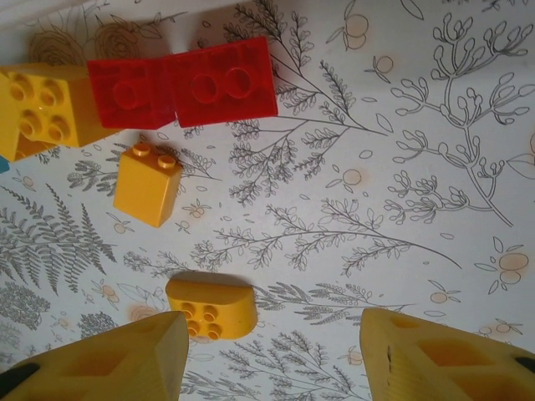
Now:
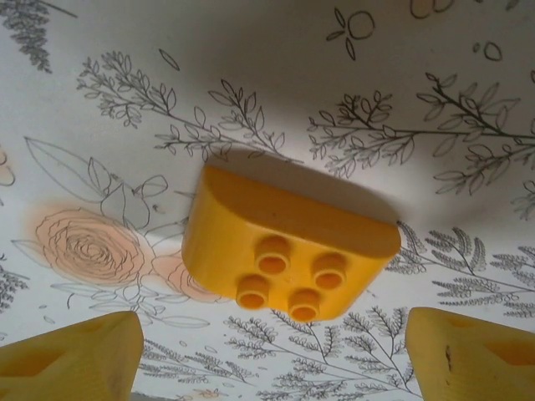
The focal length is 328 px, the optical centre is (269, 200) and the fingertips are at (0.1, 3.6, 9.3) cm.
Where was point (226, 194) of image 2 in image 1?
[171, 290]
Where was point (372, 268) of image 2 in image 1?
[237, 310]
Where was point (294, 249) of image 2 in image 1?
[194, 307]
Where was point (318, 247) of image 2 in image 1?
[201, 304]
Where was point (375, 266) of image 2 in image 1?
[240, 309]
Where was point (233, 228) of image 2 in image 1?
[173, 303]
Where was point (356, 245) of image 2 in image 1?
[215, 300]
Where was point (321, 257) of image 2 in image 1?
[205, 308]
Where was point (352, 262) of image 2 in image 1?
[217, 308]
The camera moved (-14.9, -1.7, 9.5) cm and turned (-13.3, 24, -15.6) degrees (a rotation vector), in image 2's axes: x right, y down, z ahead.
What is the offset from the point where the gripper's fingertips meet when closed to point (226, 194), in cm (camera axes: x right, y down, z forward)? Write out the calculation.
Match in image 1: (171, 290)
Lens distortion: small
With the camera's turn undone = (171, 290) rotated by (13.3, -24, 15.6) degrees = (-22, 167)
Shift in x = -22 - 226 = -248 px
Pixels from centre = -22 - 269 = -291 px
Depth = (focal length * move right - pixels from centre * move ahead) / shift = (328 * (-14.9) - (-291) * 9.5) / (-248) = (-4887.2 - (-2764.5)) / (-248) = -2122.7 / (-248) = 8.6 cm
Right of the camera = (x - centre x) * depth / focal length = (226 - 269) * 8.6 / 328 = -1.1 cm
Down from the camera = (y - centre y) * depth / focal length = (194 - 200) * 8.6 / 328 = -0.2 cm
Offset = (right, down, depth) - fingertips = (-1.1, -0.2, 8.6) - (0.1, 3.6, 9.3) = (-1.2, -3.8, -0.7) cm
Between the fingers? no
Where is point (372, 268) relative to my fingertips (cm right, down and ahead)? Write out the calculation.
Match in image 1: (237, 310)
Lens distortion: small
With the camera's turn undone = (237, 310) rotated by (13.3, -24, 15.6) degrees = (67, 206)
Shift in x = 67 - 372 = -305 px
Pixels from centre = 67 - 269 = -202 px
Depth = (focal length * move right - pixels from centre * move ahead) / shift = (328 * (-14.9) - (-202) * 9.5) / (-305) = (-4887.2 - (-1919)) / (-305) = -2968.2 / (-305) = 9.7 cm
Right of the camera = (x - centre x) * depth / focal length = (372 - 269) * 9.7 / 328 = 3.0 cm
Down from the camera = (y - centre y) * depth / focal length = (268 - 200) * 9.7 / 328 = 2.0 cm
Offset = (right, down, depth) - fingertips = (3.0, 2.0, 9.7) - (0.1, 3.6, 9.3) = (2.9, -1.6, 0.4) cm
Between the fingers? maybe
